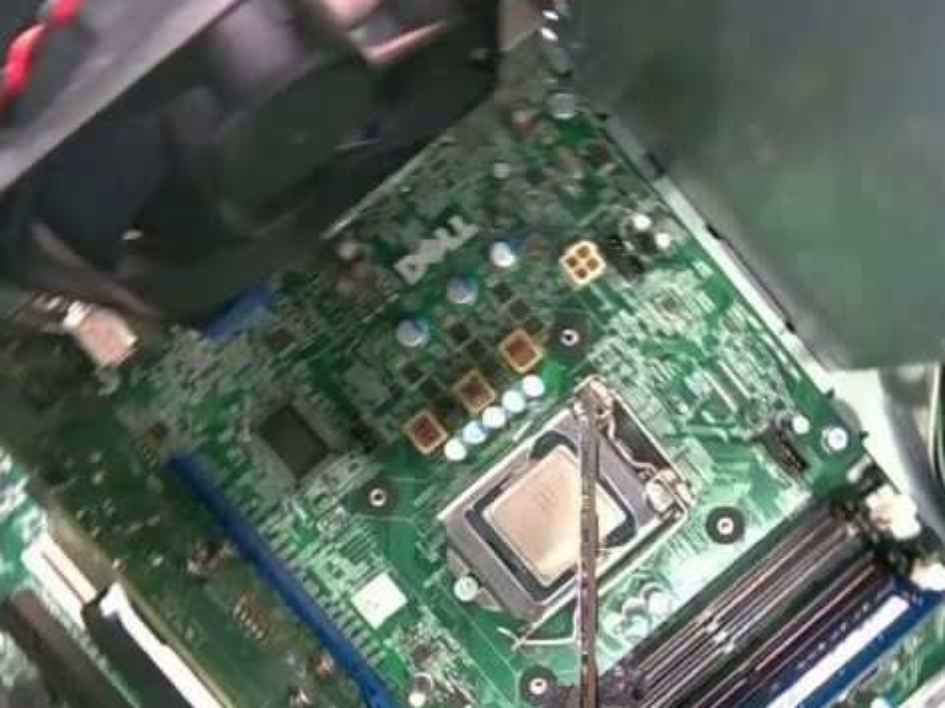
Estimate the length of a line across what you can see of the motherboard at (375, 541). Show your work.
Actual span: about 23.9 cm
Edges: (51, 686), (791, 357)
Span in pixels = sqrt((791 - 51)^2 + (686 - 357)^2) = 810 px
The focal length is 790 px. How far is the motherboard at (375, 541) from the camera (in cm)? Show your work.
Distance = focal length * actual span / span in pixels = 790 * 23.9 / 810 = 23.3 cm
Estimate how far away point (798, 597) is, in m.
0.240
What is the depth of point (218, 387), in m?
0.235
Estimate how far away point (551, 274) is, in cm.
24.0
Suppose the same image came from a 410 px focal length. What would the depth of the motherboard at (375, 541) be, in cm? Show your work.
Distance = focal length * actual span / span in pixels = 410 * 23.9 / 810 = 12.1 cm
